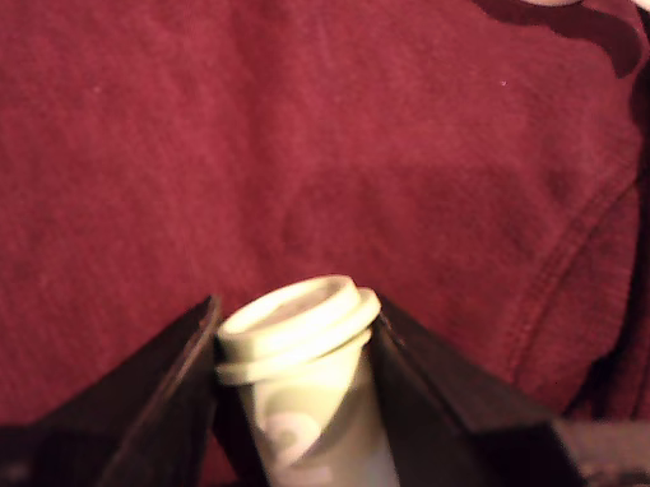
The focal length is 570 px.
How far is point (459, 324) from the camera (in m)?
0.15
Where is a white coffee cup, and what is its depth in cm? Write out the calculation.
Location: (297, 366)
Edge pixels: (238, 393), (372, 380)
Size in pixels = sqrt((372 - 238)^2 + (393 - 380)^2) = 135 px
True size ≈ 2.6 cm
Distance = focal length * true size / size in pixels = 570 * 2.6 / 135 = 11.0 cm
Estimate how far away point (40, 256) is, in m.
0.13
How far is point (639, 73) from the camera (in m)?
0.21
